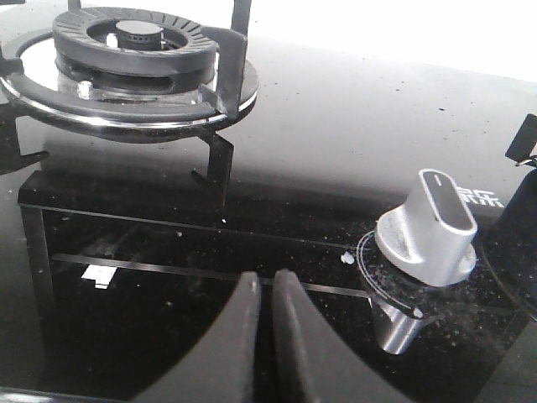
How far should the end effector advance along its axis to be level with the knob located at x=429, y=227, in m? 0.047 m
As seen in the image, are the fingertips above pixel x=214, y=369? yes
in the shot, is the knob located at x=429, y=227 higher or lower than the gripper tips higher
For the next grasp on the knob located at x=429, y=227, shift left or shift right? right
